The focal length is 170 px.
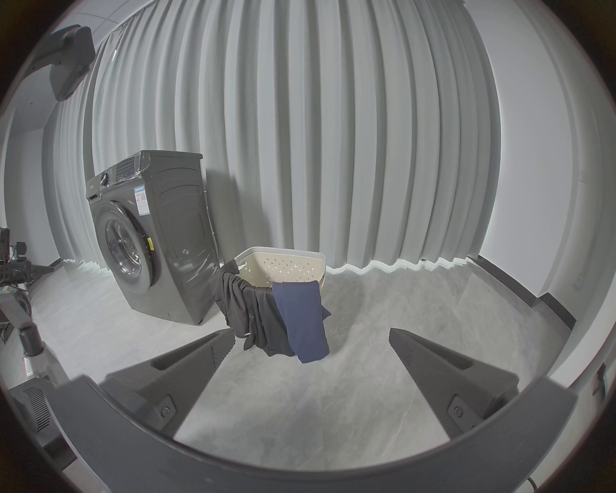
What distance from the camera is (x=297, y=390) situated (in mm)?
481

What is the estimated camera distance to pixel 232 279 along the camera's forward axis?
549mm

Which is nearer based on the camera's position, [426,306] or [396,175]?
[426,306]

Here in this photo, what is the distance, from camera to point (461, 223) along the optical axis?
106.1cm

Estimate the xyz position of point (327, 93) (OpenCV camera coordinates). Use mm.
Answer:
(115, -897, 768)

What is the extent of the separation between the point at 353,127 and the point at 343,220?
0.586m

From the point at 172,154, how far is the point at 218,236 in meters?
0.638

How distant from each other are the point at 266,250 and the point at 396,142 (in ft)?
3.319

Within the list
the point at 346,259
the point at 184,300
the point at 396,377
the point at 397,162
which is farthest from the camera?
the point at 346,259

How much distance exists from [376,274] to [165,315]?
137.0 cm

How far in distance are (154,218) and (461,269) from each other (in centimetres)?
203.2

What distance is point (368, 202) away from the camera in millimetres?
1007

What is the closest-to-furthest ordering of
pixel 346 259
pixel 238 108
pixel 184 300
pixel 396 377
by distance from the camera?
pixel 396 377 → pixel 184 300 → pixel 238 108 → pixel 346 259

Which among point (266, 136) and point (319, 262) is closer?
point (319, 262)

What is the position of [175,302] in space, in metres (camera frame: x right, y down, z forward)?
(-0.629, 0.272, 0.643)

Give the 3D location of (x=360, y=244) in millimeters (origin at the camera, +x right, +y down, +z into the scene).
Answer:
(365, -7, 1133)

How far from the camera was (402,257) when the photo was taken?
1236mm

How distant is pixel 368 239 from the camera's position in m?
1.114

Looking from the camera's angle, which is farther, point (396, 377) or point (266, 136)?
point (266, 136)

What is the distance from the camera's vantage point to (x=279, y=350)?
0.603m

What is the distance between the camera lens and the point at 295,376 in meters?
0.533

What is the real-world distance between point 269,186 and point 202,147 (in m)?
0.508

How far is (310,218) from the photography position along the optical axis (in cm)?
105.4
